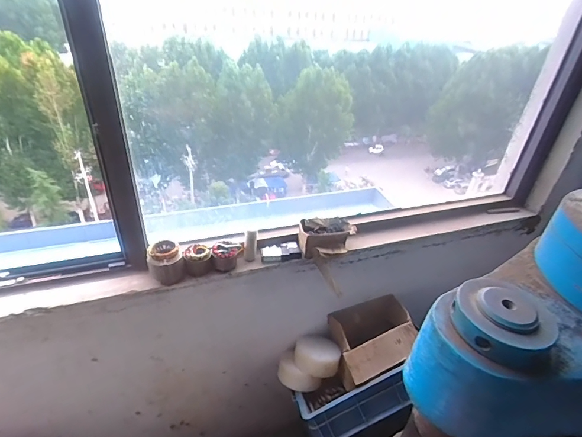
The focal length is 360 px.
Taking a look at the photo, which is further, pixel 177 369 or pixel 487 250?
pixel 487 250

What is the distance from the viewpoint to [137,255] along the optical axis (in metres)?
0.92

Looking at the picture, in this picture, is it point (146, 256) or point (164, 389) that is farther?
point (164, 389)

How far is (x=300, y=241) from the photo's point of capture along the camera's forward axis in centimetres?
106.8

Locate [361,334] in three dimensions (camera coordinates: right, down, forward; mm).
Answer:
(240, 394, 1207)

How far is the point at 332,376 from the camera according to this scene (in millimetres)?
1130

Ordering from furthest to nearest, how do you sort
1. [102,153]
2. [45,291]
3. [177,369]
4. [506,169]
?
[506,169] → [177,369] → [45,291] → [102,153]

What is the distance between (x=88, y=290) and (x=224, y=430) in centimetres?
86.1

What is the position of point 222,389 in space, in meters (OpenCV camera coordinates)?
(-0.244, 0.607, 1.263)

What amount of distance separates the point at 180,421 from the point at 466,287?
1.27 meters

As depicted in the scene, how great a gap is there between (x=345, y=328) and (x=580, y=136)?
1.09 meters

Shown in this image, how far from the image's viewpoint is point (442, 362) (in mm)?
327

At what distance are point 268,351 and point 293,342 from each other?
0.321 ft

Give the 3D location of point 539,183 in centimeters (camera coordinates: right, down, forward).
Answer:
(97.0, -13.7, 138.9)

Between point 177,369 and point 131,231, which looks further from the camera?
point 177,369

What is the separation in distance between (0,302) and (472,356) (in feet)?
3.23

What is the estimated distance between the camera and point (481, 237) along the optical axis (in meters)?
1.28

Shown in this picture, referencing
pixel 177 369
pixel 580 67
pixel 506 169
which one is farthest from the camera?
pixel 506 169

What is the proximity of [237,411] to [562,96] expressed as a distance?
167.7 centimetres

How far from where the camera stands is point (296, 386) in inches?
44.86

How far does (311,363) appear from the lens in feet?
3.75

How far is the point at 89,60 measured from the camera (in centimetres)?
68.2

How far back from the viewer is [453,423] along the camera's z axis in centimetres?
33.6
